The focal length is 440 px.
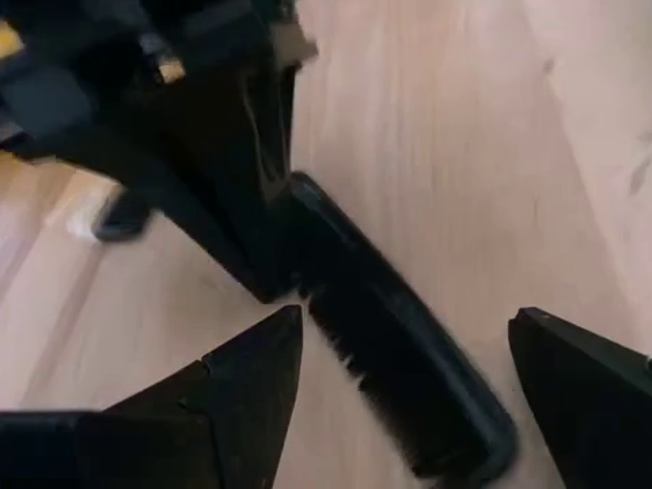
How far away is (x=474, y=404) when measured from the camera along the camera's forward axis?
10.3cm

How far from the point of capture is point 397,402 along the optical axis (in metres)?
0.111

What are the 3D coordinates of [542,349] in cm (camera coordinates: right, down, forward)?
(4.4, 2.2, 8.6)

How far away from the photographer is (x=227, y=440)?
6.5 centimetres

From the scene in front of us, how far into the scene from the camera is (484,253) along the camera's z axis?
0.128 m

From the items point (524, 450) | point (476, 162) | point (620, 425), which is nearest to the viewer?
point (620, 425)

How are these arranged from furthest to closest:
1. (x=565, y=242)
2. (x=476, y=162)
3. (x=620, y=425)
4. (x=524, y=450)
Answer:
(x=476, y=162) → (x=565, y=242) → (x=524, y=450) → (x=620, y=425)

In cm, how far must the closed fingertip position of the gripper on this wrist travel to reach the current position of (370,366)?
2.0

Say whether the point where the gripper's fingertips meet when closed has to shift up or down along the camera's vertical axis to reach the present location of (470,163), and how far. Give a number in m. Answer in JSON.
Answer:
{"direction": "up", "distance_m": 0.047}

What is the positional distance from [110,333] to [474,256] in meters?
0.130

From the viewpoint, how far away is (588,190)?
127 mm

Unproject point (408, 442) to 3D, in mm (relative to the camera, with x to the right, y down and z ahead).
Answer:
(20, 48, 105)

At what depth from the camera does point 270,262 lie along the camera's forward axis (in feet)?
0.470

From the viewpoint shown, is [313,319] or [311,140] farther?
[311,140]

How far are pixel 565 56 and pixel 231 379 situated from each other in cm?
17.3

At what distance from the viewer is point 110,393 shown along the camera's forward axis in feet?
0.486

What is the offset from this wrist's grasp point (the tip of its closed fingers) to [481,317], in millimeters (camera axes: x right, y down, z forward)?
(23, 1, 9)

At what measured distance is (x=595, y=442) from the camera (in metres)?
0.070

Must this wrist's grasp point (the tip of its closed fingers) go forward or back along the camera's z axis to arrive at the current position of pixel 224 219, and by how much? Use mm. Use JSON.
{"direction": "forward", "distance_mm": 26}

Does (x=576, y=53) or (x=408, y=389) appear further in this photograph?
(x=576, y=53)

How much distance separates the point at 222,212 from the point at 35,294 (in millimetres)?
113

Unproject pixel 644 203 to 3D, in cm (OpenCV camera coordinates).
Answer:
(9.2, -1.2, 11.9)

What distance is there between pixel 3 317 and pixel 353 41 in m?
0.201

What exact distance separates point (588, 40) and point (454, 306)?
0.127 m

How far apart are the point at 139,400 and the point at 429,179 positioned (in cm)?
11.7

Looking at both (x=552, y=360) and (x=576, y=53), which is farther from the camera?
(x=576, y=53)

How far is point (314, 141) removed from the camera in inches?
7.41
